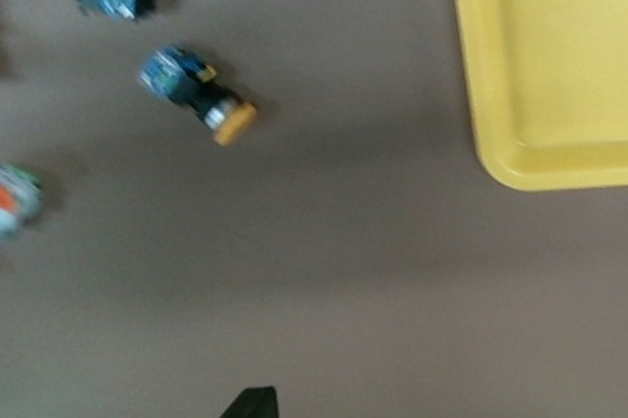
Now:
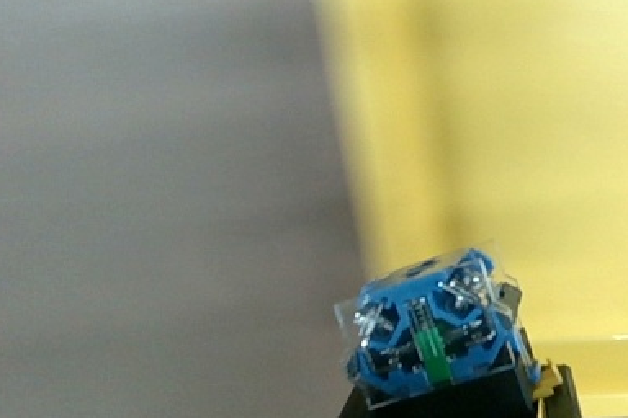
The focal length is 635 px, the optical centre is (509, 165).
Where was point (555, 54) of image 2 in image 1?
out of view
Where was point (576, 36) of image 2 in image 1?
out of view
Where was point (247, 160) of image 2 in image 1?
[385, 26]
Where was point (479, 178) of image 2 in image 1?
[532, 35]
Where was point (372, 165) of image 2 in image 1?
[469, 22]
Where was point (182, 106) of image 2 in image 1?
out of view
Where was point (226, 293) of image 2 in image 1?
[368, 116]
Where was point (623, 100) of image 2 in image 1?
out of view
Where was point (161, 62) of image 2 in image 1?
out of view
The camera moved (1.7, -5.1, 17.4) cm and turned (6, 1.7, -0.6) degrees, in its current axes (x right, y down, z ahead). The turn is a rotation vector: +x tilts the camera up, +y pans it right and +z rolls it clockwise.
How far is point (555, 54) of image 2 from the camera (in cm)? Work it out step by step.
In image 1: out of view, so can't triangulate
Estimated depth ≈ 26.5 cm
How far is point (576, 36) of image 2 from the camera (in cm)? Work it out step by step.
In image 1: out of view, so can't triangulate
Estimated depth ≈ 26.2 cm
